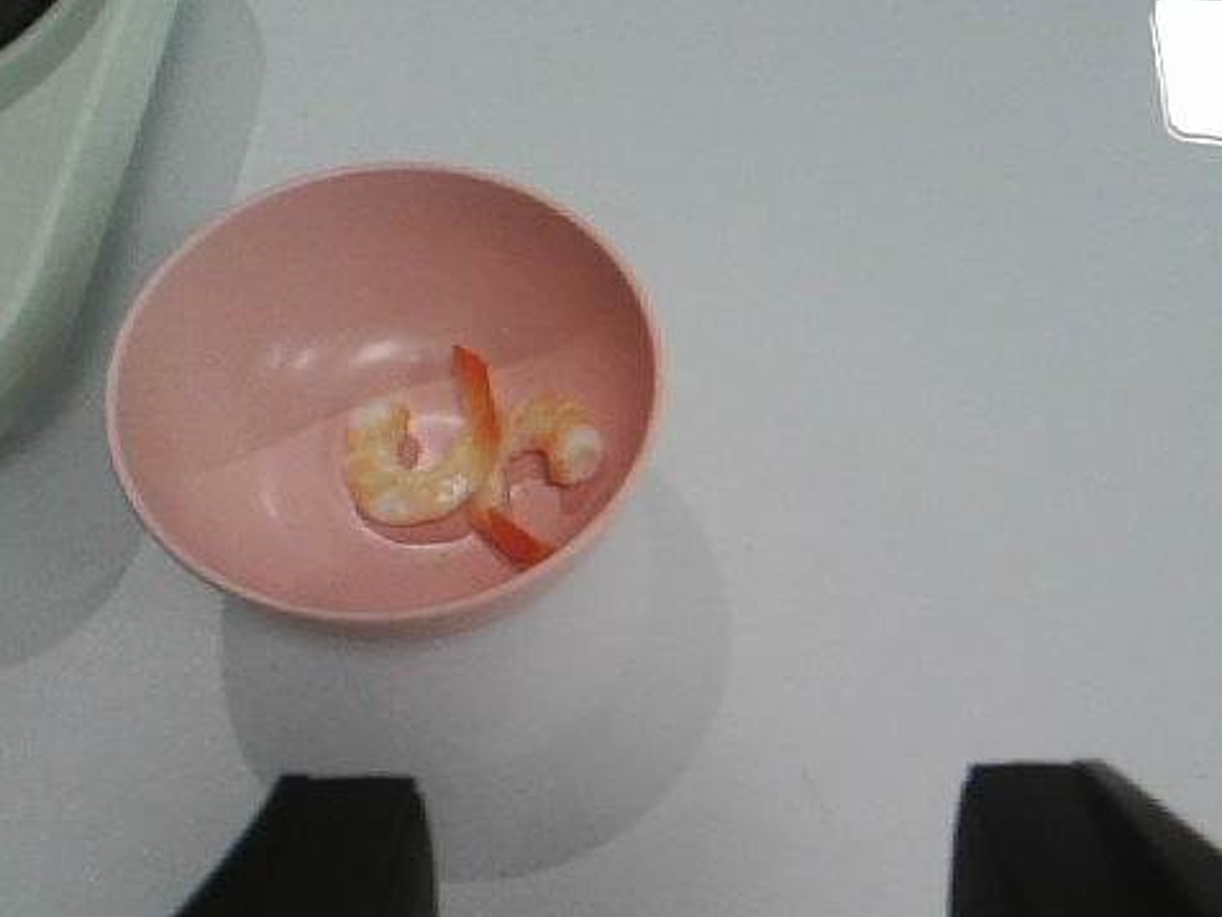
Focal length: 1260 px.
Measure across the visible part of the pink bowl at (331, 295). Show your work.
Real size: about 13.1 cm
Edges: (113, 359), (652, 428)
Size in pixels = sqrt((652 - 113)^2 + (428 - 359)^2) = 543 px
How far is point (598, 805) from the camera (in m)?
0.33
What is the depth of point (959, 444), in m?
0.38
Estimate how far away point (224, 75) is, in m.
0.43
